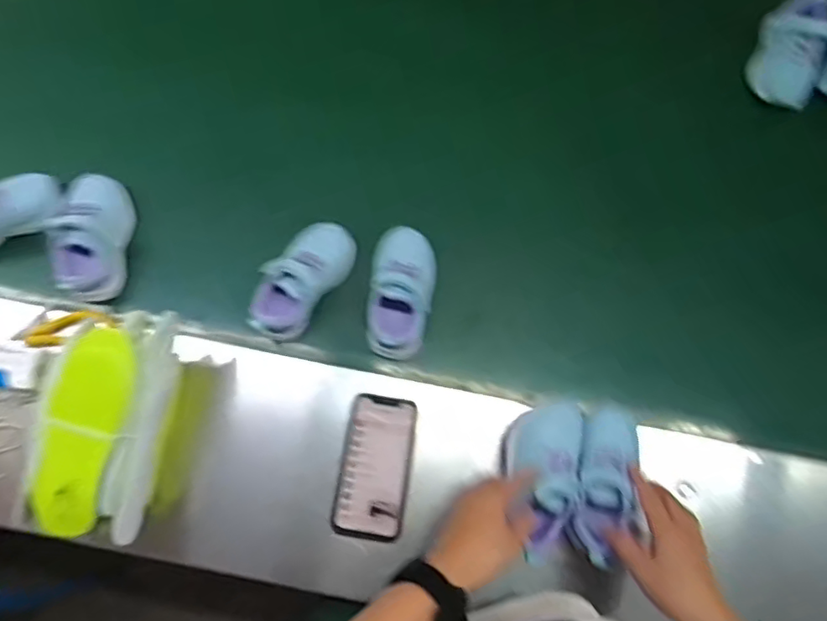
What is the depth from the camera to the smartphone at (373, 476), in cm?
66.2
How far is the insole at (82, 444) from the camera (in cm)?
53.8
